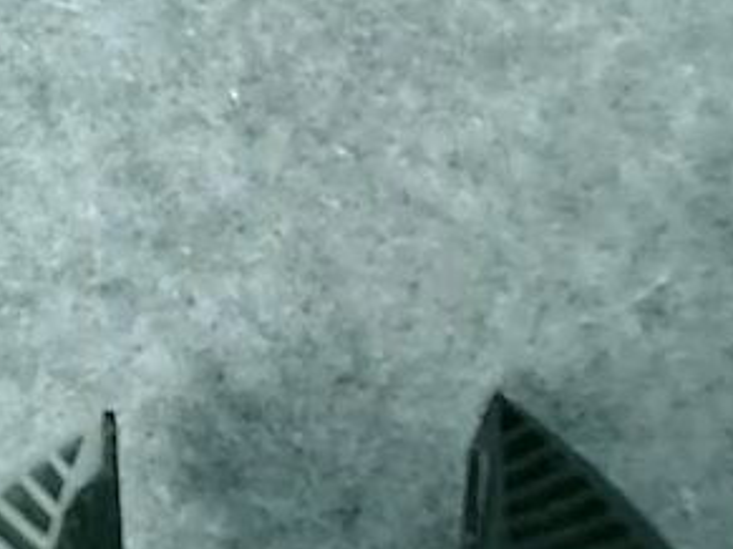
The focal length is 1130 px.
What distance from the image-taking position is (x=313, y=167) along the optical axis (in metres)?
0.121

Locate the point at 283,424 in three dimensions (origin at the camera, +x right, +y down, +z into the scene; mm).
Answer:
(-9, 16, 123)

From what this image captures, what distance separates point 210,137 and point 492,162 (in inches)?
1.17

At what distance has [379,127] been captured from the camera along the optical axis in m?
0.120

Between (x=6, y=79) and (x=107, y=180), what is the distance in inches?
0.61

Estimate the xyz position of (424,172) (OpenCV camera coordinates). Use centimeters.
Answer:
(0.6, -1.1, 12.1)

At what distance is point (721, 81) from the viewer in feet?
0.392

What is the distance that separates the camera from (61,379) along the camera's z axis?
0.123 meters

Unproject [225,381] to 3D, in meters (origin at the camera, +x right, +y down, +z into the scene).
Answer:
(-0.015, 0.012, 0.123)

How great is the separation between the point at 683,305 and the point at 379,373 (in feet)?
0.105

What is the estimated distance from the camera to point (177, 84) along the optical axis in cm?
12.0

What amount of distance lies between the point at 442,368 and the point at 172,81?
0.138 feet

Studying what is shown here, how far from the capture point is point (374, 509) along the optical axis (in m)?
0.124

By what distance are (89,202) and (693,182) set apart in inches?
2.49

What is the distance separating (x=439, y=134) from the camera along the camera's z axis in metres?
0.120

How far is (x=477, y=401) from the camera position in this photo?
123 mm

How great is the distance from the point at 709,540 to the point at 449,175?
47 millimetres

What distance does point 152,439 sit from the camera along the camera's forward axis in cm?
12.4
